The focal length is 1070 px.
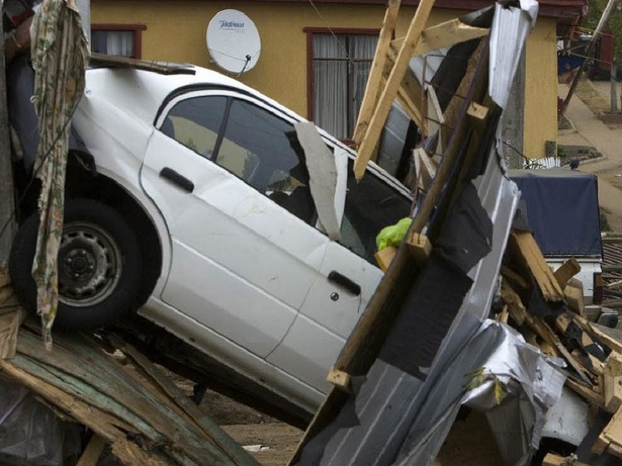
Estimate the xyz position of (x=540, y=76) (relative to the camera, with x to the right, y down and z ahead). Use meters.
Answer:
(4.12, -2.82, 19.21)

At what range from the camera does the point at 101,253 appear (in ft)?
18.5

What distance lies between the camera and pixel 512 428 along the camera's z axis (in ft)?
16.7

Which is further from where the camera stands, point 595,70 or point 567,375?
point 595,70

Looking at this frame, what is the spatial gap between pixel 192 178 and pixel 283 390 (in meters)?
1.36

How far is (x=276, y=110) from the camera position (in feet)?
20.2

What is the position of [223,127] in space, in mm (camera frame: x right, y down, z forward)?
(-491, -587, 5971)

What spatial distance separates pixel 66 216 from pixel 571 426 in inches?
116

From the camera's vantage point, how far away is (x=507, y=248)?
676 centimetres

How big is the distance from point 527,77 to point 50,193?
14.9m

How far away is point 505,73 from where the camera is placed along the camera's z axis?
5251 millimetres

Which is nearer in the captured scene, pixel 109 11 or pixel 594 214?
pixel 594 214

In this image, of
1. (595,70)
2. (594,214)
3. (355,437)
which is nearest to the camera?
(355,437)

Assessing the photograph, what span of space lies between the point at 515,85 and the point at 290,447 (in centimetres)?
856

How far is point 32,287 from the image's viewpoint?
5.49m

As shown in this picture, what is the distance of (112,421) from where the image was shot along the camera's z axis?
5490 mm

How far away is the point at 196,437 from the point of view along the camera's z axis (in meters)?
5.83

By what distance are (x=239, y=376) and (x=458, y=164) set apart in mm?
1930

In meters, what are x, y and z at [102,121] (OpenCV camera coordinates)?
(-1.12, -0.60, 5.73)

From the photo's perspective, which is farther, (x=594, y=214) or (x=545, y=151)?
(x=545, y=151)

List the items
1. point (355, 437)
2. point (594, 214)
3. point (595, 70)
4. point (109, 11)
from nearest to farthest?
point (355, 437) → point (594, 214) → point (109, 11) → point (595, 70)

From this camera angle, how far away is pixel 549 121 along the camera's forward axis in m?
19.5

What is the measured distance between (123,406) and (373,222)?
179 cm
